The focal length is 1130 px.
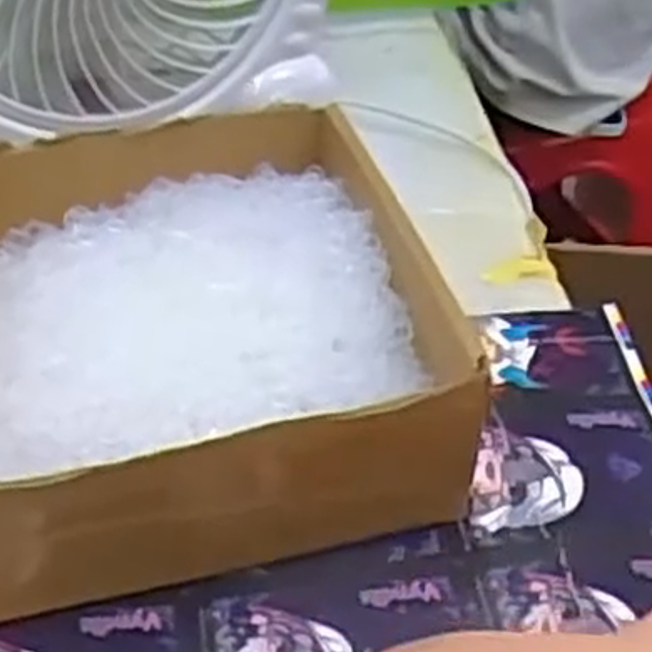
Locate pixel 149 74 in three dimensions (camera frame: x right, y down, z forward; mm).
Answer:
(-80, -113, 501)

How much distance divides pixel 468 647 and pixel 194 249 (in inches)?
7.09

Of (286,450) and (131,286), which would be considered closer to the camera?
(286,450)

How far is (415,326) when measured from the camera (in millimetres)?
408

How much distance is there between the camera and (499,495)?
408 millimetres

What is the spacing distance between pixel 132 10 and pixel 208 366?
0.606 ft

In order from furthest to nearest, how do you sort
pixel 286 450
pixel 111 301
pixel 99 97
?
pixel 99 97 → pixel 111 301 → pixel 286 450

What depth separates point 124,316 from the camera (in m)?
0.386

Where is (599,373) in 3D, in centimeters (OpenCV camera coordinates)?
(10.7, 1.8, 45.9)

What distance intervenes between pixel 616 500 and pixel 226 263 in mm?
161

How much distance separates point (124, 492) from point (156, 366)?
0.053m

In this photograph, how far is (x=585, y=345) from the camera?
469mm

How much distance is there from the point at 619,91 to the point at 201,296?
2.520 ft

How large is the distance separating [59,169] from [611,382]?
0.771 feet

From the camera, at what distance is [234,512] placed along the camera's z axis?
36.2 centimetres

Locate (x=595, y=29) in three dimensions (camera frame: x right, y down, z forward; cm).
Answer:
(25.0, -27.7, 106.6)

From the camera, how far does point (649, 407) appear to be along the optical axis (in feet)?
1.475

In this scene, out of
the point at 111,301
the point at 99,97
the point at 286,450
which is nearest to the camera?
the point at 286,450

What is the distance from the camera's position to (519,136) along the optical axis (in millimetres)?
1127

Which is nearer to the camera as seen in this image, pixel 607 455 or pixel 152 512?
pixel 152 512

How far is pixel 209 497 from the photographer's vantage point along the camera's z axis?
353 mm

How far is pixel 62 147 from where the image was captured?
0.444 m

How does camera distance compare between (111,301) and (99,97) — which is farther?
(99,97)
